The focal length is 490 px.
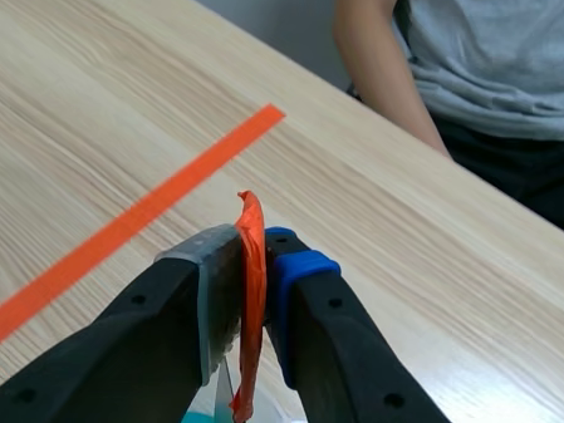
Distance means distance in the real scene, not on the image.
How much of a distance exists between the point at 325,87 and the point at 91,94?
0.204 metres

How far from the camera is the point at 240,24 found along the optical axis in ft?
3.017

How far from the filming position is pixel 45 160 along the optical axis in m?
0.368

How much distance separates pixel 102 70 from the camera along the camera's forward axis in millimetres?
432

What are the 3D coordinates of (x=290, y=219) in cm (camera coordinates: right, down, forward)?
(0.7, 0.6, 36.8)

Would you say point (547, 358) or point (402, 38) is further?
point (402, 38)

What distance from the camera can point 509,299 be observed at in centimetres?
35.4

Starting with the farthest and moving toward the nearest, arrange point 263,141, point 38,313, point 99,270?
point 263,141
point 99,270
point 38,313

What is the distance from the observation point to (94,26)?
1.522ft

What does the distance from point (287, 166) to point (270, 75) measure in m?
0.108

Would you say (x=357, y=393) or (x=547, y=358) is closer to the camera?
(x=357, y=393)

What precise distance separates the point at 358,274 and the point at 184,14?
318 mm

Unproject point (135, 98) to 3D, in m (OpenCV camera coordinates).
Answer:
(-0.122, -0.094, 0.418)

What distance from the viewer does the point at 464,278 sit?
1.178 ft

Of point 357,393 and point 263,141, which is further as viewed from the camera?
point 263,141

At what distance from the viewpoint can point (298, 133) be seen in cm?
42.2

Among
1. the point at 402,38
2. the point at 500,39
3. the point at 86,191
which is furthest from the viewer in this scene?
the point at 402,38

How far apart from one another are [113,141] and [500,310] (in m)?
0.318

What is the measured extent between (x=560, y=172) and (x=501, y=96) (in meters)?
0.140

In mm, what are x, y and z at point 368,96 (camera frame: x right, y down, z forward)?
(114, -152, 650)

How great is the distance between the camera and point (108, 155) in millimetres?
380

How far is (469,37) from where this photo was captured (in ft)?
2.121

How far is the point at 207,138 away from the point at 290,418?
227mm
